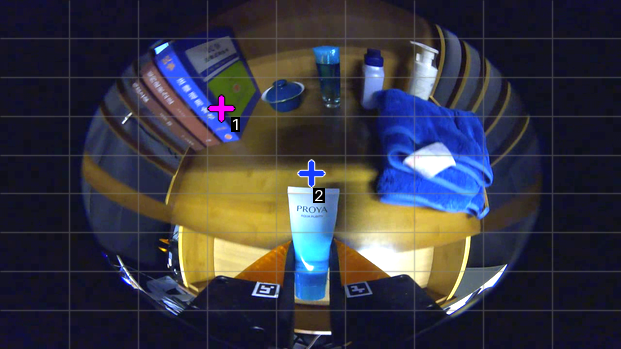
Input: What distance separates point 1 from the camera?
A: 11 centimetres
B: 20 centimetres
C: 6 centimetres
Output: B
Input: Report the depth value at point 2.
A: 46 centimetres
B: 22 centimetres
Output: B
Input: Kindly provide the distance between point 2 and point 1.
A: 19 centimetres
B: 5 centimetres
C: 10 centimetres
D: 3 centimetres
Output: A
